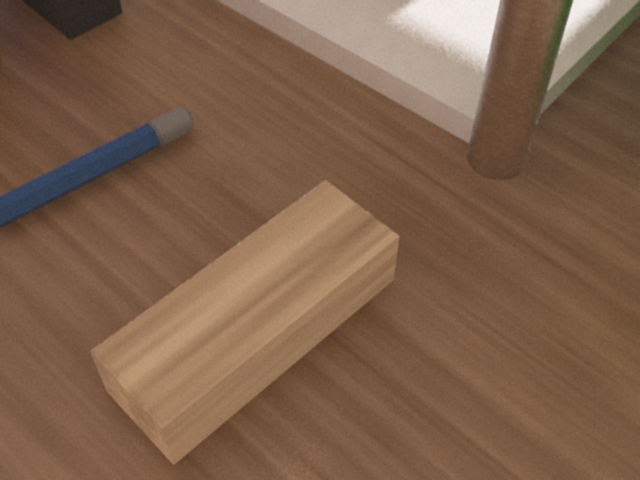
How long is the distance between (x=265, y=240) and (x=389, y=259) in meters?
0.034

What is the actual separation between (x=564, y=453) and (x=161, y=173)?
141mm

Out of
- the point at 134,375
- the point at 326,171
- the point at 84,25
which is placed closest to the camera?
the point at 134,375

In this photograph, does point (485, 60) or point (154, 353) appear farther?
point (485, 60)

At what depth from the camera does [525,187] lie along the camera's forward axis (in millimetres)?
256

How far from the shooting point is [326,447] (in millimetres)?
203

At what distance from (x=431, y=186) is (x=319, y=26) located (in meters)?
0.073

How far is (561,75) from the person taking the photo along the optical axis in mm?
272

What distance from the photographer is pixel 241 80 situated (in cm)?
28.4

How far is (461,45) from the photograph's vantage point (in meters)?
0.281

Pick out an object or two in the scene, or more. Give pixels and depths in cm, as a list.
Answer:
- block (246, 318): 20.0 cm

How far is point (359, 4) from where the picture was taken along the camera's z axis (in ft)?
0.964

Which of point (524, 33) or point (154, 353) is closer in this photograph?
point (154, 353)

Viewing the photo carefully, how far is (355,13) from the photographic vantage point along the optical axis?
29.1cm

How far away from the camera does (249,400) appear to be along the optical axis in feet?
0.686

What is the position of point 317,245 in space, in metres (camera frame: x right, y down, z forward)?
(-0.001, 0.001, 0.214)

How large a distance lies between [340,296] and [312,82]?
3.90 inches

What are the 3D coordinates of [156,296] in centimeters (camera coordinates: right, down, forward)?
(-4.5, 1.6, 23.0)
